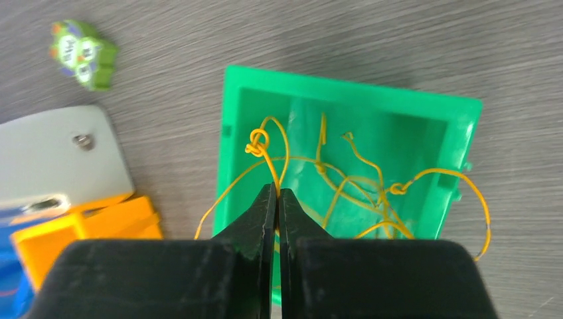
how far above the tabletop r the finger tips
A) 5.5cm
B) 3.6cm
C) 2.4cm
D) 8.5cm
D
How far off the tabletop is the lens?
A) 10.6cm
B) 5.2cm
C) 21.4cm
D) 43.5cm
C
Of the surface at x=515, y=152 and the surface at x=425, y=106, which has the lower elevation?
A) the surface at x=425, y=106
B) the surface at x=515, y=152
B
